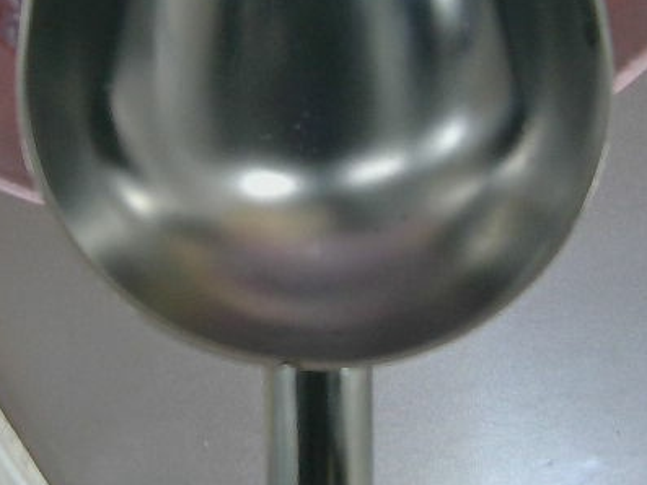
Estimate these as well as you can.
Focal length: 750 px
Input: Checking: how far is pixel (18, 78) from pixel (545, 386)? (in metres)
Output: about 0.310m
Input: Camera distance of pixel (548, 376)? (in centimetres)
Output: about 36.6cm
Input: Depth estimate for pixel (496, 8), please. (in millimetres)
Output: about 119mm
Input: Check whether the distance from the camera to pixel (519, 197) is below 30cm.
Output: yes
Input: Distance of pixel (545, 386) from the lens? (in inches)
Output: about 14.6in
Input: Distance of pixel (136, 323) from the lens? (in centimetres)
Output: about 32.8cm
